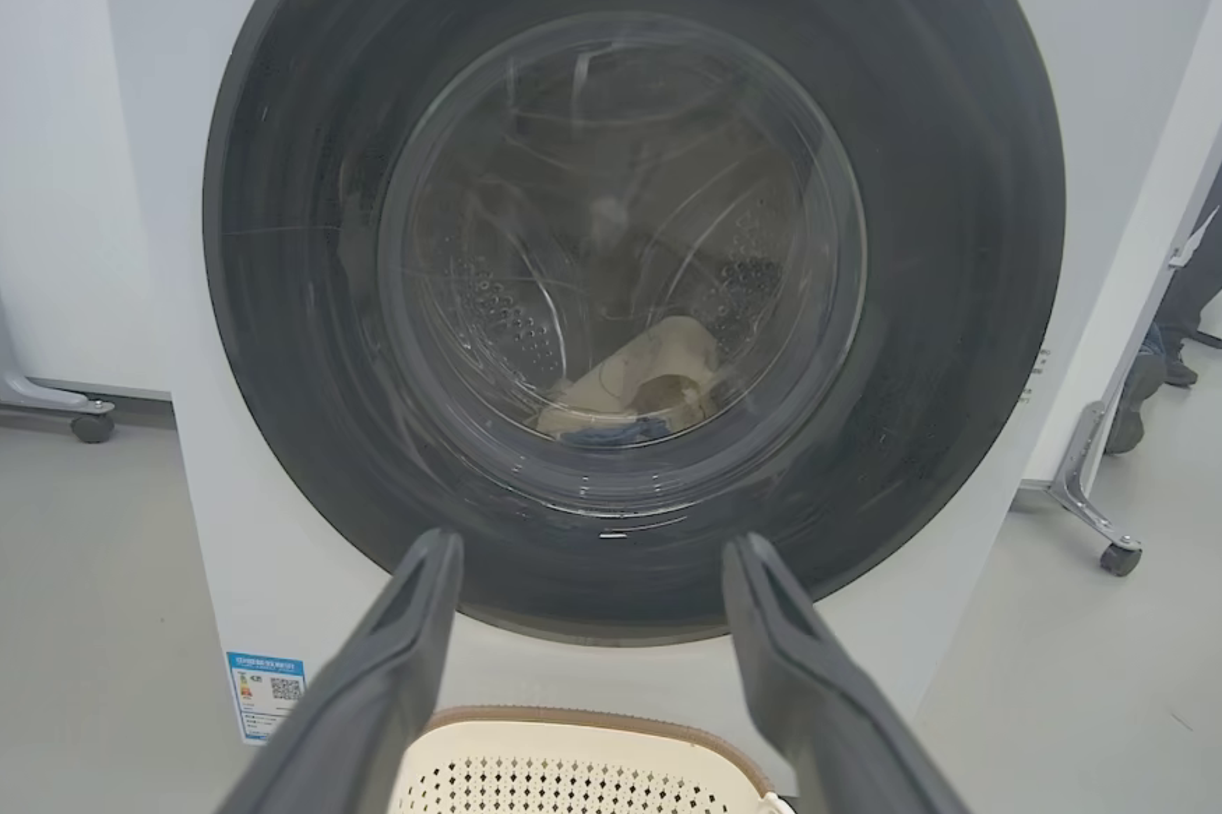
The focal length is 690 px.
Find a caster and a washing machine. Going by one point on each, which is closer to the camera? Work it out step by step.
Caster: at (1120, 560), depth ≈ 109.7 cm
Washing machine: at (605, 225), depth ≈ 45.6 cm
Comparison: 45.6 < 109.7
Closer to the camera: washing machine
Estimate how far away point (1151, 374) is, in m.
1.44
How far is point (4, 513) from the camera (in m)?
0.95
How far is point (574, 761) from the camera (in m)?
0.56
